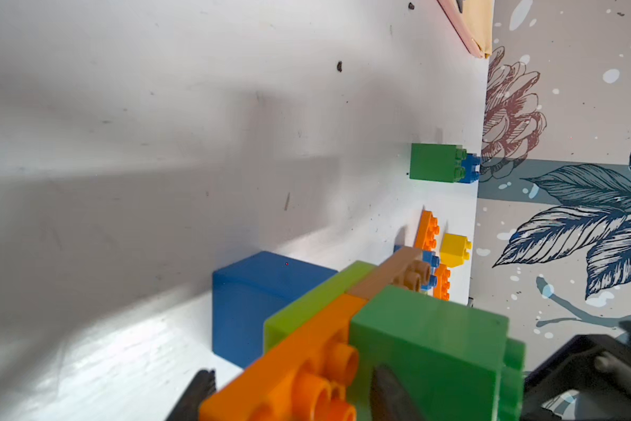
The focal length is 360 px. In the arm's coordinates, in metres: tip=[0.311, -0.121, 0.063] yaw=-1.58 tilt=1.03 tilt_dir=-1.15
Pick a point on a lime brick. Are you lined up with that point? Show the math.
Lime brick: at (306, 306)
Spot straight below the gripper: (291, 382)
Offset right in the image ≈ 0.015 m
Offset up in the image ≈ 0.013 m
Image right, in the arm's axes = (cos(yaw), sin(yaw)) = (cos(-1.58), sin(-1.58)) = (-0.009, -1.000)
Image up, in the arm's axes = (-sin(yaw), cos(yaw)) = (1.000, -0.009)
Move = offset right × image right + offset up × image up = 0.015 × (-0.009, -1.000) + 0.013 × (1.000, -0.009) = (0.013, -0.015) m
Goal = tip + move = (0.311, -0.121) + (0.013, -0.015) = (0.324, -0.136) m
Distance to move = √(0.013² + (-0.015)²) = 0.01985 m
Lined up (within 0.02 m)? 0.01985 < 0.02, so yes
